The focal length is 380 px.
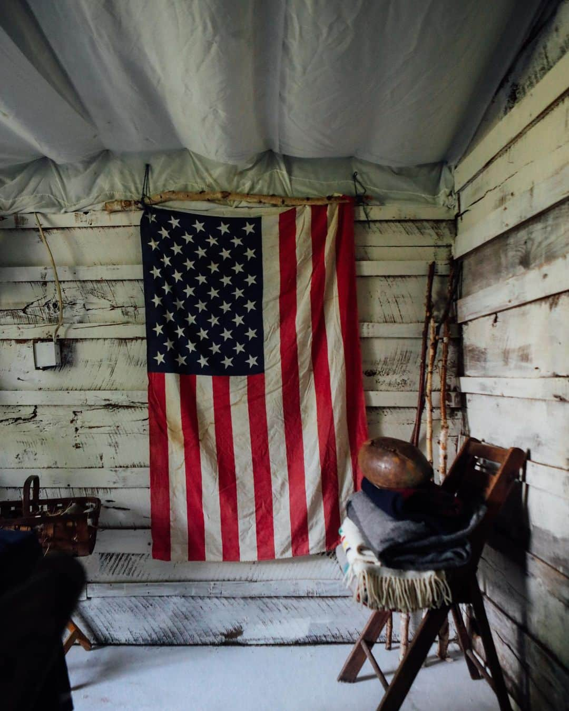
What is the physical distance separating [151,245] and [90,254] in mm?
367

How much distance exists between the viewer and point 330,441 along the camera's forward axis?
193 centimetres

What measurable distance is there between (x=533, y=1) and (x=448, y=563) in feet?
6.09

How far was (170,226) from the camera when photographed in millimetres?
1971

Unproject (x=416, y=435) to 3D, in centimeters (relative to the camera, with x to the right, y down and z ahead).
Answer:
(65, 40, 191)

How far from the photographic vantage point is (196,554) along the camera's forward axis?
1.90 meters

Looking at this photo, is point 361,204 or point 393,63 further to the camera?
point 361,204

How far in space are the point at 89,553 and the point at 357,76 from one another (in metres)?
2.25

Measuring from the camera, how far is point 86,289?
6.70ft

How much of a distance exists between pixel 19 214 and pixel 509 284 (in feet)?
7.90

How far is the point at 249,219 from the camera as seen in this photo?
1.99 meters

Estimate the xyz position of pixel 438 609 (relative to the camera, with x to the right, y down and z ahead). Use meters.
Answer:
(0.53, 0.87, 1.31)

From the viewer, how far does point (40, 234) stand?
6.63 feet

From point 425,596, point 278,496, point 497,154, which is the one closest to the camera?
point 425,596

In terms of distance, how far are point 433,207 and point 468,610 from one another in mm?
1959

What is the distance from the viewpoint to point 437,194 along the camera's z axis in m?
2.03

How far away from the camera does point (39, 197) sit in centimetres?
200

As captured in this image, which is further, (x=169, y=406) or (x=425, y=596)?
(x=169, y=406)

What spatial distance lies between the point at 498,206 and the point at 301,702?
86.4 inches

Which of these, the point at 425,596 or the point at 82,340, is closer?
the point at 425,596

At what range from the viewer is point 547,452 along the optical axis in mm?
1332

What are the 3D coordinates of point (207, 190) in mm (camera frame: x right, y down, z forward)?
(-405, -867, 2018)

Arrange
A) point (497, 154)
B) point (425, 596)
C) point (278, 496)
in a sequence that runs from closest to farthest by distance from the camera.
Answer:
1. point (425, 596)
2. point (497, 154)
3. point (278, 496)
